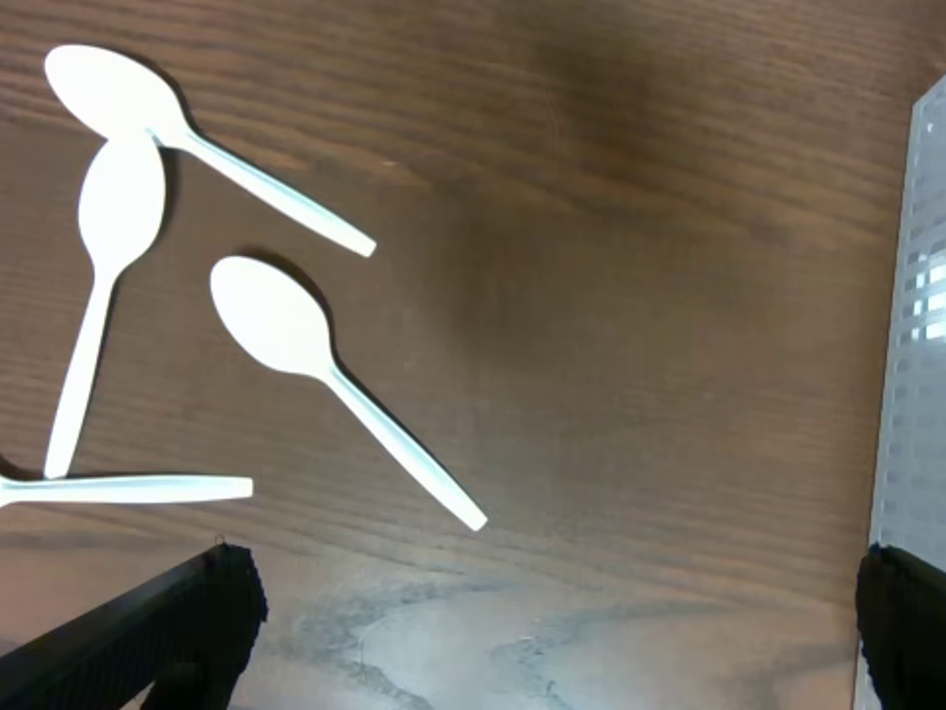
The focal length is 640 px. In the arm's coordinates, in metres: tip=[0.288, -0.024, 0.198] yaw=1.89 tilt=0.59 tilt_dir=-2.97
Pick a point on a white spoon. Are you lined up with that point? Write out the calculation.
White spoon: at (109, 89)
Where the gripper would land: (506, 484)
Offset right in the image ≈ -0.191 m
Offset up in the image ≈ 0.184 m
Image right, in the arm's axes = (cos(yaw), sin(yaw)) = (cos(1.89), sin(1.89)) = (-0.314, 0.949)
Image up, in the arm's axes = (-sin(yaw), cos(yaw)) = (-0.949, -0.314)
Move = offset right × image right + offset up × image up = -0.191 × (-0.314, 0.949) + 0.184 × (-0.949, -0.314) = (-0.115, -0.239) m
Goal = tip + move = (0.288, -0.024) + (-0.115, -0.239) = (0.173, -0.263) m
Distance to move = √((-0.115)² + (-0.239)²) = 0.265 m
Lined up (within 0.02 m)? 0.265 ≥ 0.02, so no
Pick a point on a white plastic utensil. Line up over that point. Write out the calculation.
White plastic utensil: at (123, 188)
Where the gripper would land: (506, 484)
Offset right in the image ≈ -0.181 m
Offset up in the image ≈ 0.136 m
Image right, in the arm's axes = (cos(yaw), sin(yaw)) = (cos(1.89), sin(1.89)) = (-0.314, 0.949)
Image up, in the arm's axes = (-sin(yaw), cos(yaw)) = (-0.949, -0.314)
Move = offset right × image right + offset up × image up = -0.181 × (-0.314, 0.949) + 0.136 × (-0.949, -0.314) = (-0.072, -0.214) m
Goal = tip + move = (0.288, -0.024) + (-0.072, -0.214) = (0.216, -0.238) m
Distance to move = √((-0.072)² + (-0.214)²) = 0.226 m
Lined up before moving (within 0.02 m)? 0.226 ≥ 0.02, so no
